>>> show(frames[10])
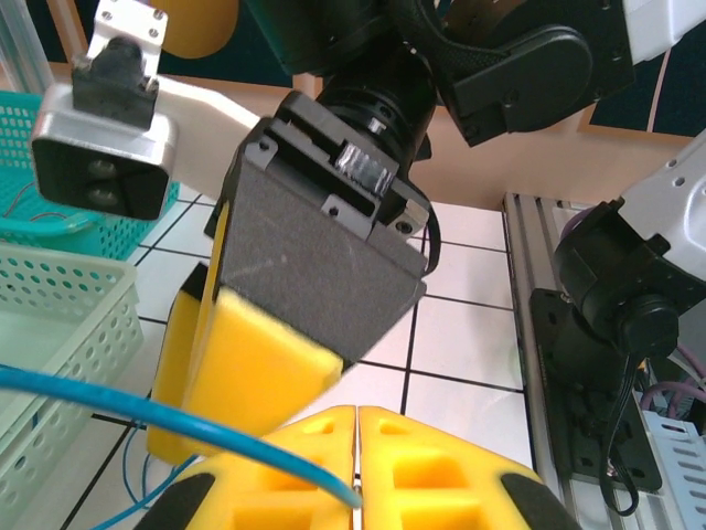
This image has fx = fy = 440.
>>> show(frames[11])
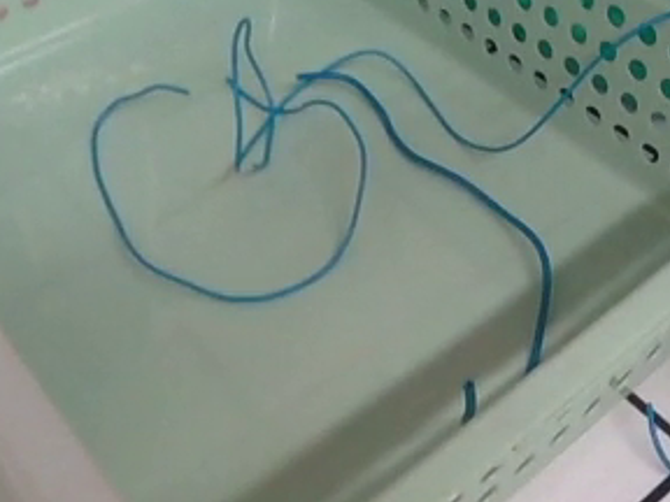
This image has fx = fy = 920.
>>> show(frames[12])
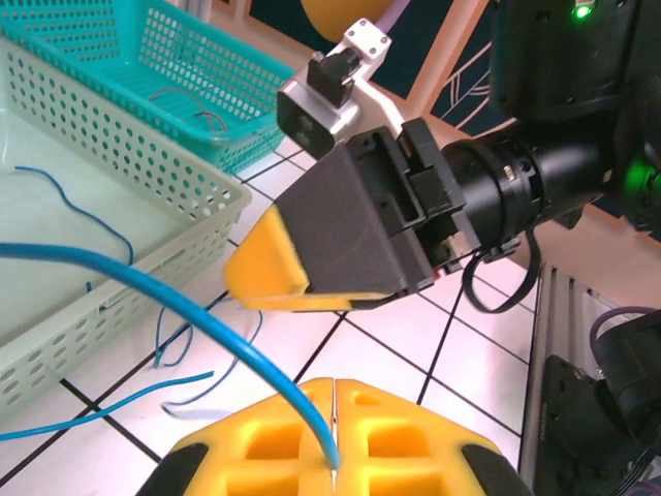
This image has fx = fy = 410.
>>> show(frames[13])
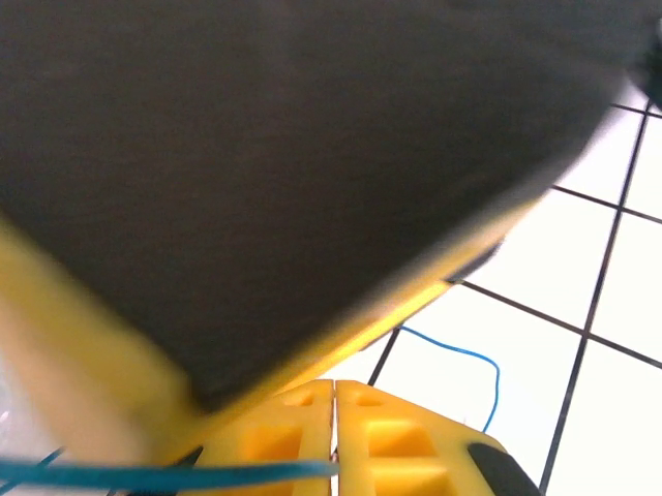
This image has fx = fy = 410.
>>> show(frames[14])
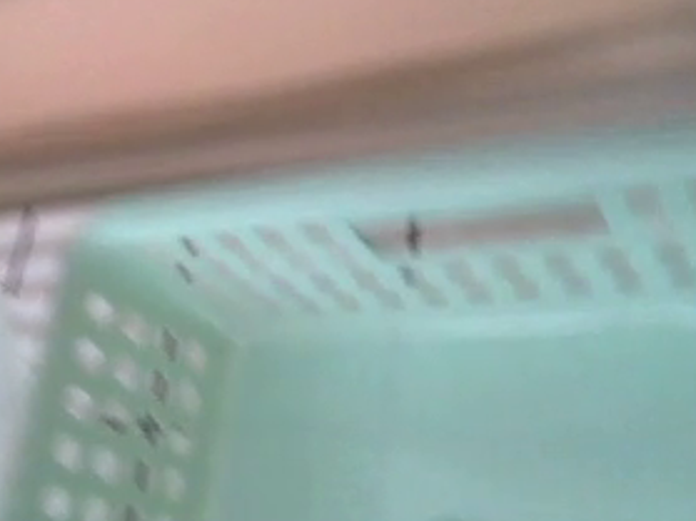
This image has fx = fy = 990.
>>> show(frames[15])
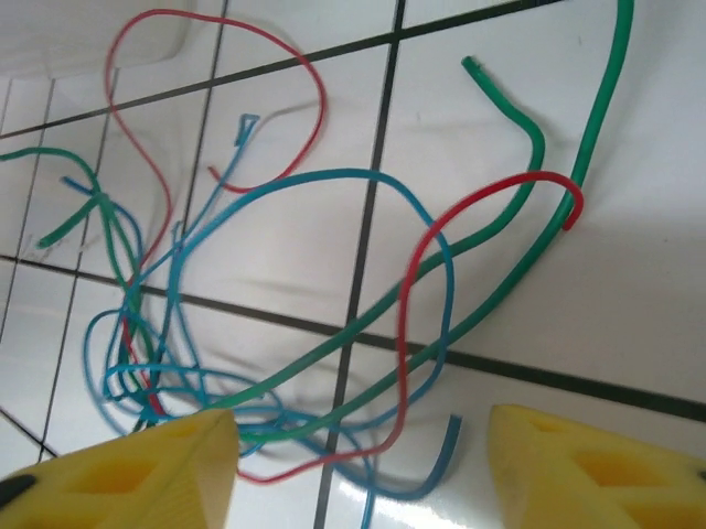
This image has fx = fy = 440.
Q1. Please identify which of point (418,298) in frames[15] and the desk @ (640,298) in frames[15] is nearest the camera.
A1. The desk @ (640,298) in frames[15].

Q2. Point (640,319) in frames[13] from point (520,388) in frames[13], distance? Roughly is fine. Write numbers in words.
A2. Three inches.

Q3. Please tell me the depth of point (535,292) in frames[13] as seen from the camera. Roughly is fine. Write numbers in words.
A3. Ten inches.

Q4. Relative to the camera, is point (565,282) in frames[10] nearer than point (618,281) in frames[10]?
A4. No.

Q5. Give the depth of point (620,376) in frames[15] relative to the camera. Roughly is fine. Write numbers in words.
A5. Four inches.

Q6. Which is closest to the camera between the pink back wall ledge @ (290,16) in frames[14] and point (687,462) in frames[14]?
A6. Point (687,462) in frames[14].

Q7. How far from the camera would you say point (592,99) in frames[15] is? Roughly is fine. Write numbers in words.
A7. Four inches.

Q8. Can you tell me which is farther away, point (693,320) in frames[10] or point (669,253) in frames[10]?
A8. Point (693,320) in frames[10].

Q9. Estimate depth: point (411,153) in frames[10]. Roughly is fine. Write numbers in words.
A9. Seven inches.

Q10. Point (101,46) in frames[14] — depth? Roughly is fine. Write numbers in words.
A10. Fifteen inches.

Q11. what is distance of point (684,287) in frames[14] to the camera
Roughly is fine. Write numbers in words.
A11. Ten inches.

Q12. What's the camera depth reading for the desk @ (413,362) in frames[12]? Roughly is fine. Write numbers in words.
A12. Sixteen inches.

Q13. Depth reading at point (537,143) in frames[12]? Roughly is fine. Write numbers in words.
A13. Eight inches.

